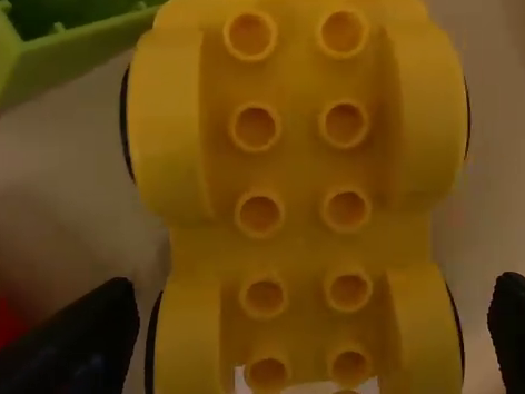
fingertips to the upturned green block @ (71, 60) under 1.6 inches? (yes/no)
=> no
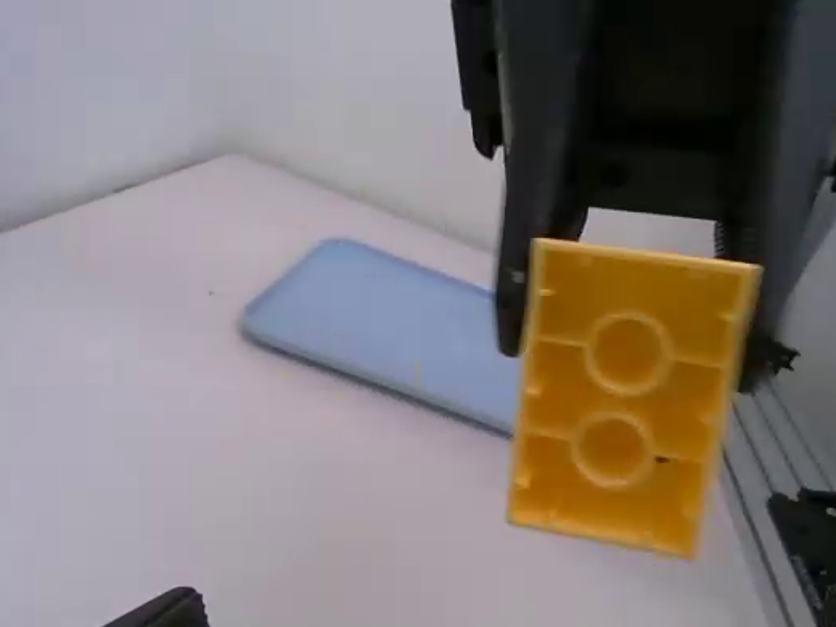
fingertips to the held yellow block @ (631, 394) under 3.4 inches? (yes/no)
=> yes
